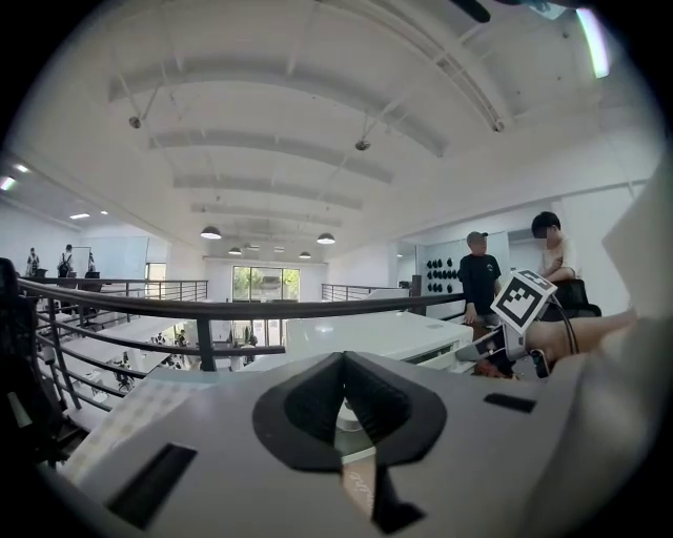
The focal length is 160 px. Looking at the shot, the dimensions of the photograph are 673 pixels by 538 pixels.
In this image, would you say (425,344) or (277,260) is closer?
(425,344)

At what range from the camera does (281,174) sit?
131.80 inches

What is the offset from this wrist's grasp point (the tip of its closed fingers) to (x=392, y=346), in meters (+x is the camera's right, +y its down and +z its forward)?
(0.091, 0.083, 0.154)

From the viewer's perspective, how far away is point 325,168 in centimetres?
318.4

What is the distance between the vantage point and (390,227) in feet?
12.171

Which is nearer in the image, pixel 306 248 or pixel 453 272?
pixel 453 272

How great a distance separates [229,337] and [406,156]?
27.360 ft

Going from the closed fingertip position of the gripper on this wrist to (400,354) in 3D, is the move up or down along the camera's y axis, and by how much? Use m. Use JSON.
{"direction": "down", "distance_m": 0.086}

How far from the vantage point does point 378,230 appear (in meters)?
4.150

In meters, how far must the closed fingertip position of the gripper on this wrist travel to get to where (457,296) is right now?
1.720

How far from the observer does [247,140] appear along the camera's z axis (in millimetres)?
2185

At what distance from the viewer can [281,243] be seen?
603.1cm

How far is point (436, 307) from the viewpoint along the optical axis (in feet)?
12.723

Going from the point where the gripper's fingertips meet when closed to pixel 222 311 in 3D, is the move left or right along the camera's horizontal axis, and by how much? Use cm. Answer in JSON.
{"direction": "left", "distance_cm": 52.7}

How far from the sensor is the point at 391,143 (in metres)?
2.332

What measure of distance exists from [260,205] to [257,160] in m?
1.873

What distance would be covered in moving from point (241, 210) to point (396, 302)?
5.244m

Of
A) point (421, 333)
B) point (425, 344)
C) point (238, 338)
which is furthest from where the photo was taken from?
point (238, 338)

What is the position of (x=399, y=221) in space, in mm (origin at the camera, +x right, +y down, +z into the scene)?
(1405, -1149, 3437)

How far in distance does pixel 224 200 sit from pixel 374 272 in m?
4.876

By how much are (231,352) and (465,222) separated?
3.263 m

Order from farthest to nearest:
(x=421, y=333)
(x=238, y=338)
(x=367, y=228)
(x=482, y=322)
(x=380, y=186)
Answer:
1. (x=238, y=338)
2. (x=367, y=228)
3. (x=380, y=186)
4. (x=482, y=322)
5. (x=421, y=333)

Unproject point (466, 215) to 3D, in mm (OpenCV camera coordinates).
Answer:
(1985, -854, 1994)

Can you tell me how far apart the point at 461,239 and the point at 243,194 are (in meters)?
6.018

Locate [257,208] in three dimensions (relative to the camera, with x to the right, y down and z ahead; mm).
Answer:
(-2586, -2003, 4578)

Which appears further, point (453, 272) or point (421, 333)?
point (453, 272)

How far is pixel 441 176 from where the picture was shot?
2335 mm
